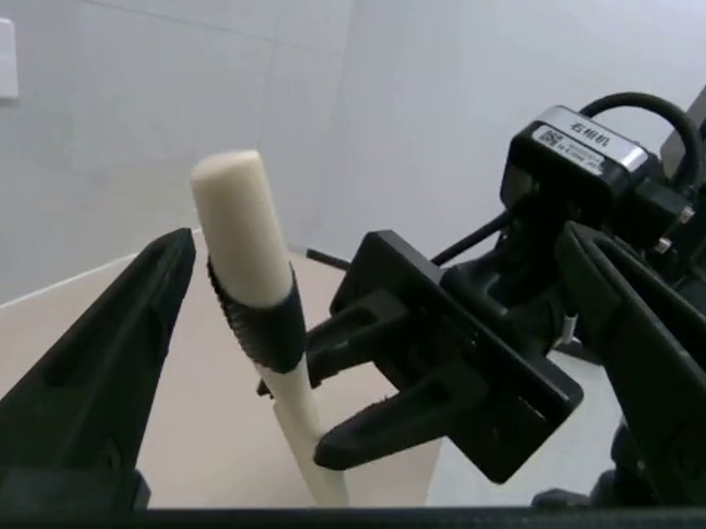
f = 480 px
> How far does point (x=671, y=30) lie from the point of view of this shot? No need to be exact.
~121 centimetres
> Compare the depth of point (x=568, y=146) and point (x=6, y=87). Which is farther?
Point (x=6, y=87)
> Based on this photo, what's the distance between point (x=671, y=30) and point (x=259, y=428)? No need to be exact.
~139 centimetres
> Find the depth of point (x=466, y=62). No need to be exact.
~126 centimetres
> What's the z-distance of point (x=380, y=479) from the camera? No need to be exact.
~44 centimetres
